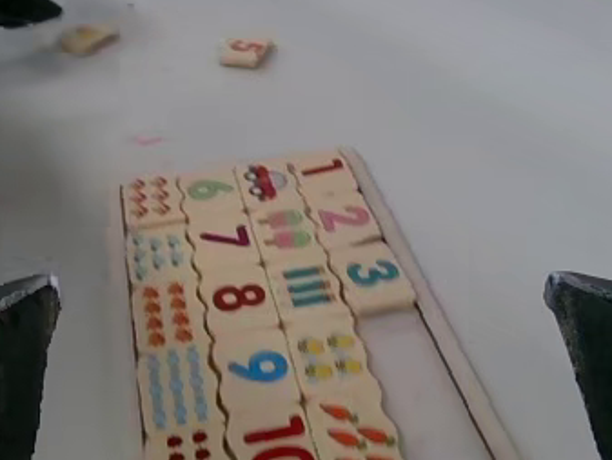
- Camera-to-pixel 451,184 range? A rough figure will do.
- 35cm
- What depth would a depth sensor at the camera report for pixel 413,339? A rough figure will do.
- 27cm
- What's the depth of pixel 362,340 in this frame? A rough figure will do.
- 27cm
